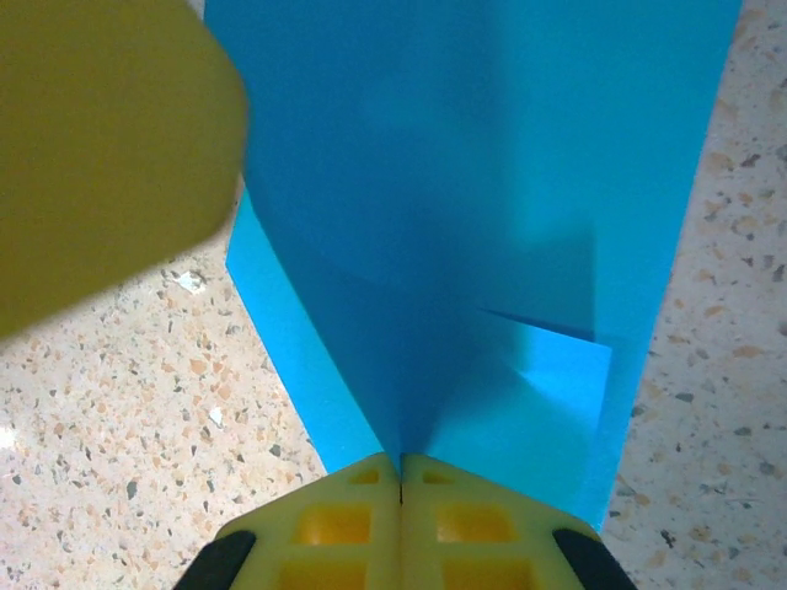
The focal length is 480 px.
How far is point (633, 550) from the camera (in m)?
0.09
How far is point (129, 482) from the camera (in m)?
0.13
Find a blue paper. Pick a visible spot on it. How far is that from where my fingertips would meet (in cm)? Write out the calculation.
Where the fingertips would meet: at (402, 478), depth ≈ 9.3 cm
Blue paper: at (471, 166), depth ≈ 9.7 cm
Forward = object depth - fingertip depth = 9.7 - 9.3 = 0.4 cm
Right of the fingertips ≈ 1.4 cm
Down from the fingertips ≈ -6.2 cm
Total distance = sqrt(forward^2 + right^2 + down^2) = sqrt(0.4^2 + 1.4^2 + (-6.2)^2) = 6.4 cm
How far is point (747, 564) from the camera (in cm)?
7.9
